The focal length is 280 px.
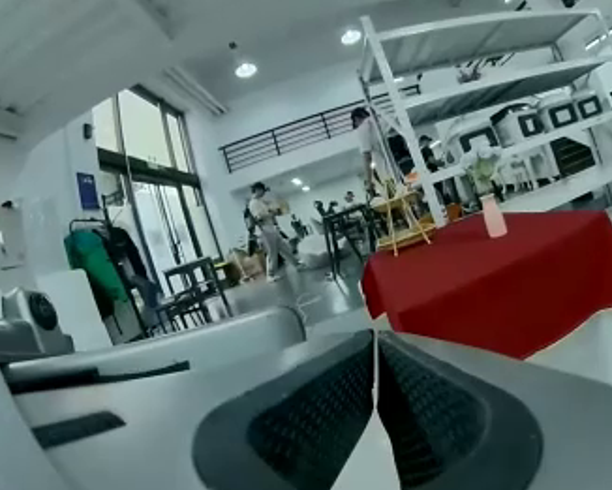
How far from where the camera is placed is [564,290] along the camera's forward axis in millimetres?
500

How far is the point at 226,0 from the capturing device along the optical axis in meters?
1.822

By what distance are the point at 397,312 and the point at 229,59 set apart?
6.416 m

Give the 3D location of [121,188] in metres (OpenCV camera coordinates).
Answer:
(-3.021, -0.799, 4.378)

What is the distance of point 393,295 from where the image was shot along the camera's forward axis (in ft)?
2.152

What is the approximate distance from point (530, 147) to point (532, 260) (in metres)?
1.182

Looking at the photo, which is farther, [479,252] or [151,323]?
[151,323]

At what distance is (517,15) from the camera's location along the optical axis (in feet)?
3.592

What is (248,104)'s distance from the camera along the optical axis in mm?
6482

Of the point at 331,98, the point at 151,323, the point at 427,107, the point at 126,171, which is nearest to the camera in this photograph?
the point at 427,107

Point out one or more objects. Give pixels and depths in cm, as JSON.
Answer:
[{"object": "vase", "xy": [492, 220], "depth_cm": 72.7}]

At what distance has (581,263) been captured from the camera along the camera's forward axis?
19.14 inches

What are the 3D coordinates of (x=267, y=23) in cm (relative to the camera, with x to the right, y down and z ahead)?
(-39.1, -168.7, 185.4)

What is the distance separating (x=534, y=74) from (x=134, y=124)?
6138mm

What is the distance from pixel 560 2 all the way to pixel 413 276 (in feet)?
10.282

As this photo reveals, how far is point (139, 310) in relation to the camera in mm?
3171

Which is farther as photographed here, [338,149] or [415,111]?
[338,149]

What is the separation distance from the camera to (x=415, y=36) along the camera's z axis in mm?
1292
